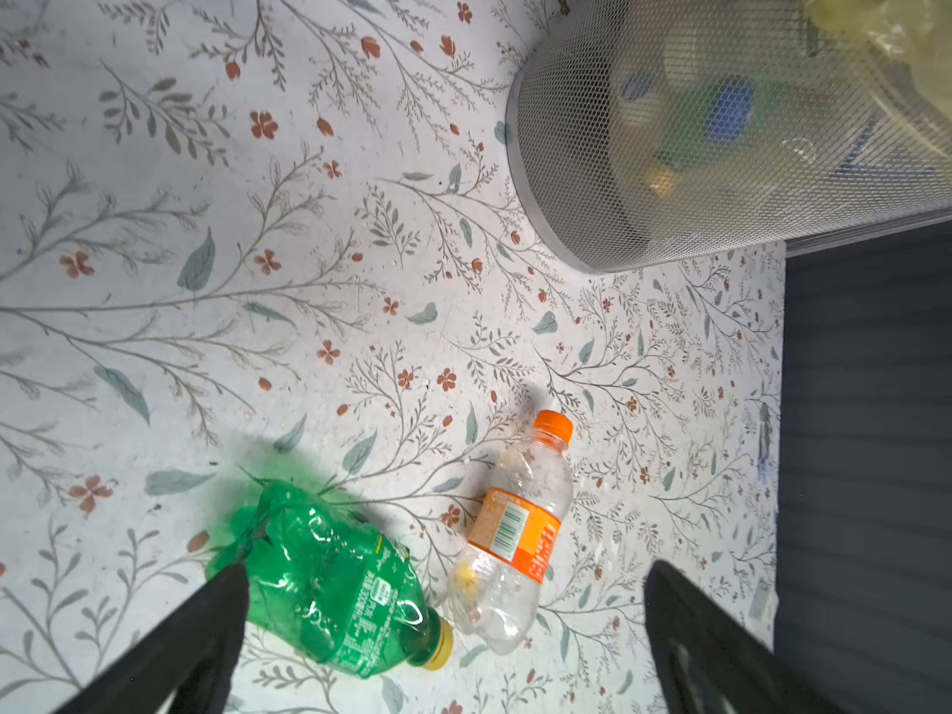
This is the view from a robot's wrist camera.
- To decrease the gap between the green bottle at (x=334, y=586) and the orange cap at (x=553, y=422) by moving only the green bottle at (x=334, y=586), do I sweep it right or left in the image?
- Right
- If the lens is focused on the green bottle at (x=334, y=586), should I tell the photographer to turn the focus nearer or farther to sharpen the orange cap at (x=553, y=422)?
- Farther
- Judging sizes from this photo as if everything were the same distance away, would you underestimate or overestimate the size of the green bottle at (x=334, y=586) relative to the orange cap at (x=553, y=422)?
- Overestimate
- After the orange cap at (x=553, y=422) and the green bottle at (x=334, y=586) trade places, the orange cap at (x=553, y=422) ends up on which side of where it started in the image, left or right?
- Left
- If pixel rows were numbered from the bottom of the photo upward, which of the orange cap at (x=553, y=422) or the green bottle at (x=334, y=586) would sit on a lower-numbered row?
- The green bottle
